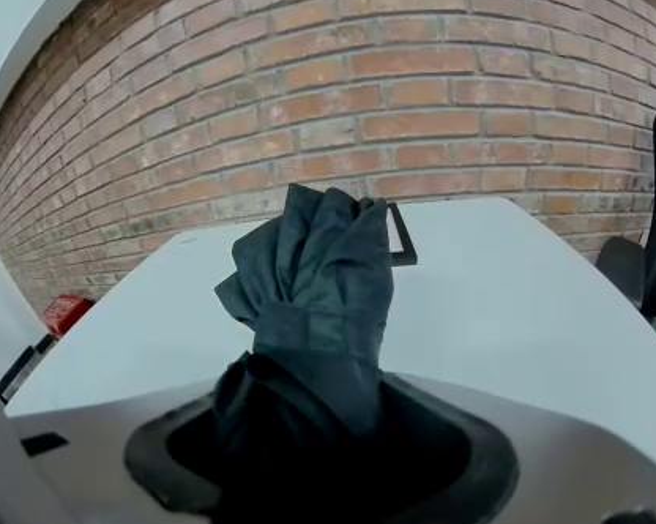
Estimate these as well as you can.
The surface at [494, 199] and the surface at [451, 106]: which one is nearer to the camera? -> The surface at [451, 106]
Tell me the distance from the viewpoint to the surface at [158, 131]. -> Roughly 428 millimeters
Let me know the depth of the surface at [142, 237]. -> Roughly 593 millimeters
